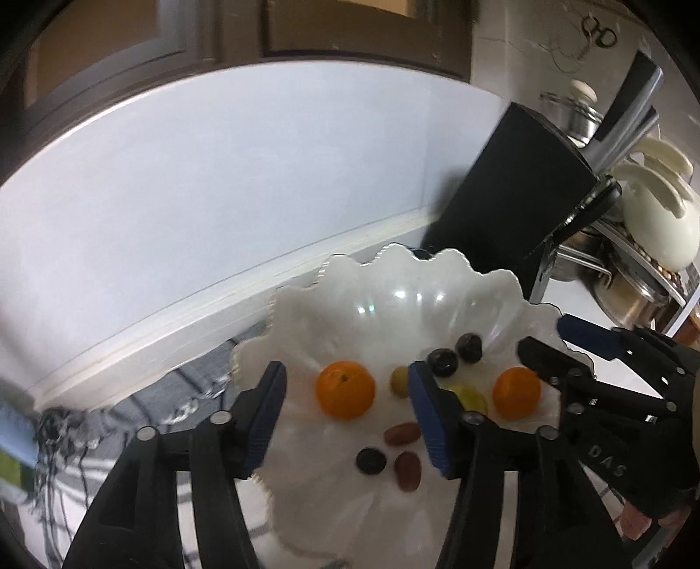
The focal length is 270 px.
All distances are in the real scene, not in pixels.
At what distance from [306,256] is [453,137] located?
25.2 centimetres

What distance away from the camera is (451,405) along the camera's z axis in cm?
8.6

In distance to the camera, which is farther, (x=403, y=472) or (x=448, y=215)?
(x=448, y=215)

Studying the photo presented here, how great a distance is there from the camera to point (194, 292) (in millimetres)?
224

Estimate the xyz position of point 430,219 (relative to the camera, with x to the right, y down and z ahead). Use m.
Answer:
(0.117, -0.110, 0.353)

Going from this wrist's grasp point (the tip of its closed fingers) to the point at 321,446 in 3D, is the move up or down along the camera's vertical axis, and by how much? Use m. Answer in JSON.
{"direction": "down", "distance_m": 0.074}

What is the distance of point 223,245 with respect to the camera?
0.713 feet

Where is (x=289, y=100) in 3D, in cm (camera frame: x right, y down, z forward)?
(-4.6, -15.6, 16.8)

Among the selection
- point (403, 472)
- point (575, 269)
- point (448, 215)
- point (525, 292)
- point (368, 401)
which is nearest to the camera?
point (403, 472)

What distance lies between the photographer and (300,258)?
27.5 cm

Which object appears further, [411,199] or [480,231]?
[411,199]

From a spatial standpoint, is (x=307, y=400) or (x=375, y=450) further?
(x=307, y=400)

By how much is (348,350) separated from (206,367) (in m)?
0.139

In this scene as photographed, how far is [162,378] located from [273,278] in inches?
6.14

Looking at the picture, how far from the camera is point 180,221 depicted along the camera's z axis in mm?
179

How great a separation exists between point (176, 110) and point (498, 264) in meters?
0.317

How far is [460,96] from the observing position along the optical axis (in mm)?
252

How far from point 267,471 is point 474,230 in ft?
0.937

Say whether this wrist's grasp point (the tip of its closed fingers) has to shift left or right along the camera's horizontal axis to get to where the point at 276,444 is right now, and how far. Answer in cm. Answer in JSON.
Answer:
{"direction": "left", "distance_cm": 4.7}

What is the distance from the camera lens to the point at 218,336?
0.245 meters

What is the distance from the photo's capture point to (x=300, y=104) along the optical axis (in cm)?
17.5

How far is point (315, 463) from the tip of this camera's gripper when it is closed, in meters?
0.089

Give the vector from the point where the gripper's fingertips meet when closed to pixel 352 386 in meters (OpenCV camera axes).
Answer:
(0.004, 0.029, 0.055)

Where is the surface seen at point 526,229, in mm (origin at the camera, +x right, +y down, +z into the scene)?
(168, -64, 205)

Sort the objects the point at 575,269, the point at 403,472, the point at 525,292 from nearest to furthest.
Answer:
the point at 403,472, the point at 525,292, the point at 575,269

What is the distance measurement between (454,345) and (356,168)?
0.656ft

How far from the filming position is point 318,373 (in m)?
0.213
